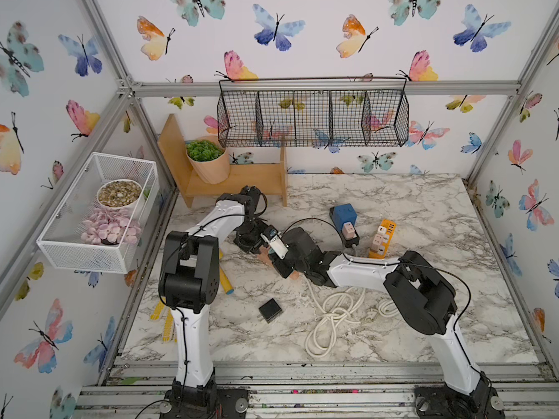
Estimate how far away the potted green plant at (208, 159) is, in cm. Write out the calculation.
Physical span ≈ 13.9 cm
Endpoints: (187, 159), (229, 159)
Apparent span = 229 − 187 = 42 px
Focal length ≈ 310 px
Depth = focal length × physical span / apparent span = 310 × 13.9 / 42 = 102.6 cm
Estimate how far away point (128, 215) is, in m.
0.665
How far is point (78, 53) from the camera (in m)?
0.783
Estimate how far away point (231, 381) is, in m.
0.807
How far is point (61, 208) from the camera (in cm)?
63.8
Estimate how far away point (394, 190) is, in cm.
120.7
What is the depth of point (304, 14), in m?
0.826
